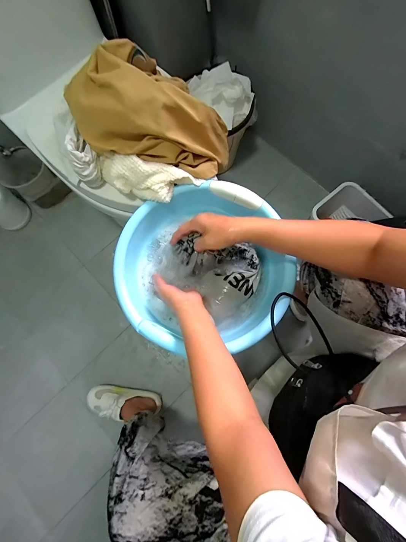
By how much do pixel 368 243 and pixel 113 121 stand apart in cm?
45.9

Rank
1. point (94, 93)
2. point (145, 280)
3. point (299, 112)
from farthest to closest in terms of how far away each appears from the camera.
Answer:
1. point (299, 112)
2. point (145, 280)
3. point (94, 93)

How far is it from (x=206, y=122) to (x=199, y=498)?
2.119ft

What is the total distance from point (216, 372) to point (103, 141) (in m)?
0.447

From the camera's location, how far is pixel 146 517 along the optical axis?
372 millimetres

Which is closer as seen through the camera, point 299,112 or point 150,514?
point 150,514

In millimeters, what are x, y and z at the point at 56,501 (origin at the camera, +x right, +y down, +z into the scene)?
(-488, 765, 806)

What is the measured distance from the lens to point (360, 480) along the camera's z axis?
19.6 cm

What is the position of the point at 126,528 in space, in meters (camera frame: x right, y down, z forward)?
(-0.117, 0.392, 0.370)

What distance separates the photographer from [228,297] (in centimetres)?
51.4

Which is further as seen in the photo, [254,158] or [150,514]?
[254,158]

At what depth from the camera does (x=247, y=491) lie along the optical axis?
9.07 inches

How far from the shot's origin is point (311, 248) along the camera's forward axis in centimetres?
38.7

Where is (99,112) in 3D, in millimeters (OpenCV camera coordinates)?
(-182, -276, 424)

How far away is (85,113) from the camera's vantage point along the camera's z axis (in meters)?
0.430

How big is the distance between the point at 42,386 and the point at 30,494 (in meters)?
0.333

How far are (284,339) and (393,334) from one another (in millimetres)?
523

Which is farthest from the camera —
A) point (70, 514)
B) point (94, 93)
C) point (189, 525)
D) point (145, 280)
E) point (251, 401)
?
point (70, 514)

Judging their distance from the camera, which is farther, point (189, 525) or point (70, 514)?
point (70, 514)

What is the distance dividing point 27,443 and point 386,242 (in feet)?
3.819

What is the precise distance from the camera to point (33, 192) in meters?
0.918

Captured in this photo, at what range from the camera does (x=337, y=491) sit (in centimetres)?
19.1

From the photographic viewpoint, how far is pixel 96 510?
80.8 centimetres
